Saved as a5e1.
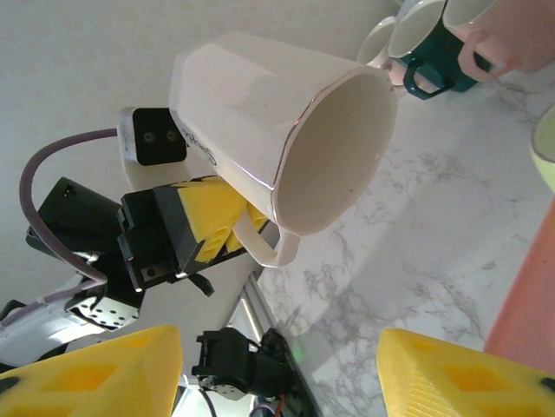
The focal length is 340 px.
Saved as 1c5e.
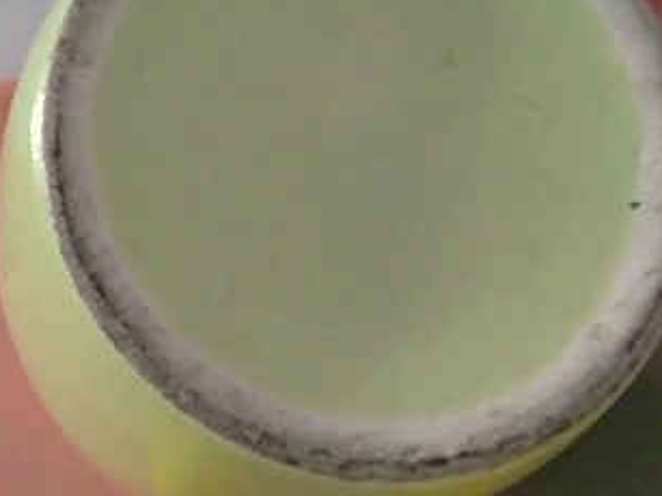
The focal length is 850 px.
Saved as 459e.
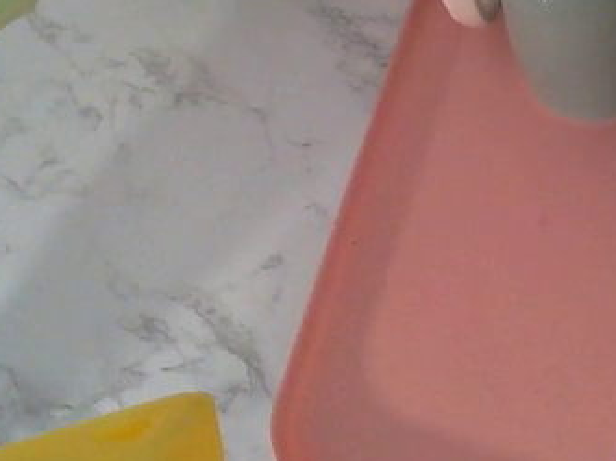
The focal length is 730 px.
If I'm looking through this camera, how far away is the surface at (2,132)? around 55.3 cm
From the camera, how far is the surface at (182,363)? around 42.4 cm
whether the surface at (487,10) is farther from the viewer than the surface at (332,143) no
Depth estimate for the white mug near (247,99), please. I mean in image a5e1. around 14.7 cm
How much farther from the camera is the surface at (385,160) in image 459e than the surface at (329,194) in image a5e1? 20.4 cm
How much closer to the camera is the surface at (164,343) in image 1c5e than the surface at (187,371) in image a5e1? 42.7 cm
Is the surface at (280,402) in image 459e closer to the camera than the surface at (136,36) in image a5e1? yes
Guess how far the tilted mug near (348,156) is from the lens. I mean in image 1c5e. around 7.1 cm
